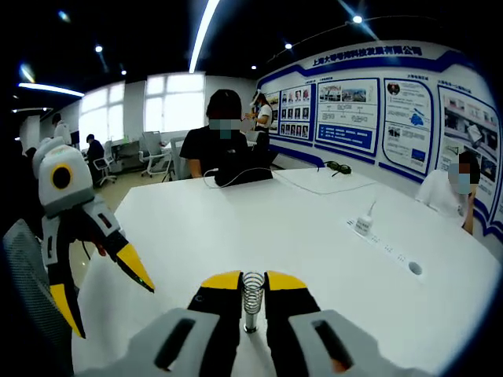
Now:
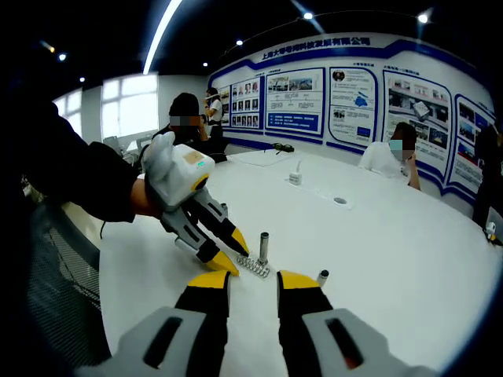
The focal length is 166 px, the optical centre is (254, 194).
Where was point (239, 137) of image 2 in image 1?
[287, 146]
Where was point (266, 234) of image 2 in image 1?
out of view
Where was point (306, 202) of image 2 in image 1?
[378, 272]
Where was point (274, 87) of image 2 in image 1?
[326, 96]
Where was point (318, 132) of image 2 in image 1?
[371, 150]
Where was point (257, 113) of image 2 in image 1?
[307, 123]
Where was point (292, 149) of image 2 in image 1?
[349, 171]
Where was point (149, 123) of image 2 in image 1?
[194, 122]
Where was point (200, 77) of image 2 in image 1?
[248, 80]
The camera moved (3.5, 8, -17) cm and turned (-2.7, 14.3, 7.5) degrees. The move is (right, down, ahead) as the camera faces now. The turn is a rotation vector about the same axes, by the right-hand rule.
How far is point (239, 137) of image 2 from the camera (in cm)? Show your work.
Same point in image 1: (287, 146)
Lens distortion: small
With the camera's turn undone = (287, 146) rotated by (2.7, -14.3, -7.5) degrees = (238, 137)
Shift in x = 238 − 239 = -1 px, too small to triangulate
Estimated depth ≈ 357.4 cm
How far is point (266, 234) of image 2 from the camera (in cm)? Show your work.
Same point in image 1: out of view, so can't triangulate
Estimated depth ≈ 22.6 cm
